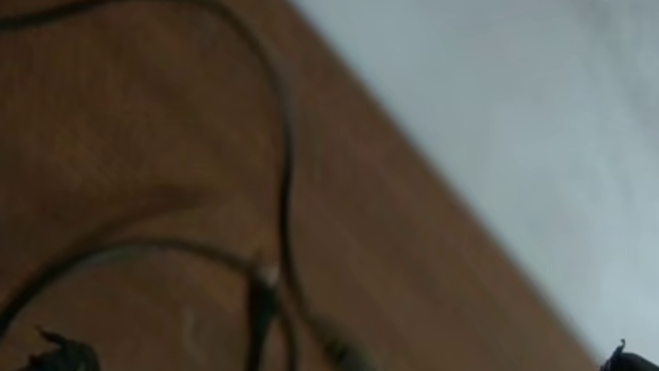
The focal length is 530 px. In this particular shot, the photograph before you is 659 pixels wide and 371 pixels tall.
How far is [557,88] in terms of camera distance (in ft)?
0.803

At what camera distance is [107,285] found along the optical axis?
0.193 meters

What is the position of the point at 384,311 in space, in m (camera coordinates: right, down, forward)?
(0.028, 0.064, 0.263)

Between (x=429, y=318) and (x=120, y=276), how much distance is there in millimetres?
160

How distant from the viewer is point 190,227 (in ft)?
0.709

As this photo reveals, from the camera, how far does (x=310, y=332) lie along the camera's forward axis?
236mm

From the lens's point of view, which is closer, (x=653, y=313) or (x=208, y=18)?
(x=208, y=18)

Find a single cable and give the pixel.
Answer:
[285, 195]

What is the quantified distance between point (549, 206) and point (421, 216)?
0.254 ft

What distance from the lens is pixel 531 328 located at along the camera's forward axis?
331 mm

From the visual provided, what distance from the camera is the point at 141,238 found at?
20.4cm

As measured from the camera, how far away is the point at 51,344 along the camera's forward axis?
0.587ft

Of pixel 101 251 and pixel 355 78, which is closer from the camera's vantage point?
pixel 101 251

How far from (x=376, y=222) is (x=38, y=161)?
0.507ft

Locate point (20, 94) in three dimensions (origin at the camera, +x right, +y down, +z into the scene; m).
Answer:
(-0.109, -0.032, 0.192)

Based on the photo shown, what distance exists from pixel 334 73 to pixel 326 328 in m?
0.132

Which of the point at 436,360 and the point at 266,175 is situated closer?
the point at 266,175

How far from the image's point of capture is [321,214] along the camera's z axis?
0.837 feet
